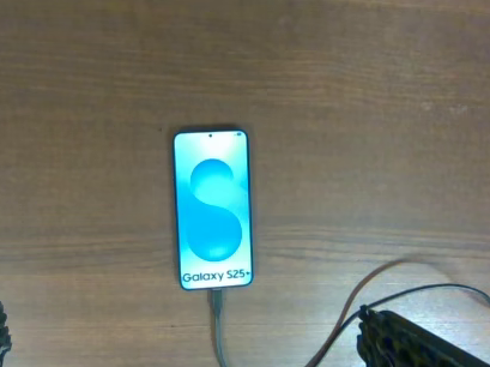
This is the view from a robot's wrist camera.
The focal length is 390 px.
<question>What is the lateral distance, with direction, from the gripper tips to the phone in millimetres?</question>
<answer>21 millimetres to the right.</answer>
